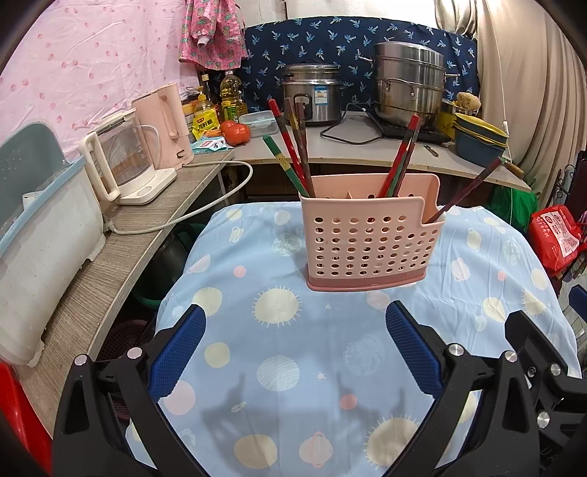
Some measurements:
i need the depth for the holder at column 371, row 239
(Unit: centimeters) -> About 25 centimeters.
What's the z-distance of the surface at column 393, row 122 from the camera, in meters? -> About 0.69 meters.
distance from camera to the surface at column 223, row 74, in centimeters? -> About 90 centimeters.
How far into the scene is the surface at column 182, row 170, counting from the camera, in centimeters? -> About 54 centimeters.
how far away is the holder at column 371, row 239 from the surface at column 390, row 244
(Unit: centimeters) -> About 3 centimeters.
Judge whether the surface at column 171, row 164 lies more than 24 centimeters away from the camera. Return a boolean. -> True
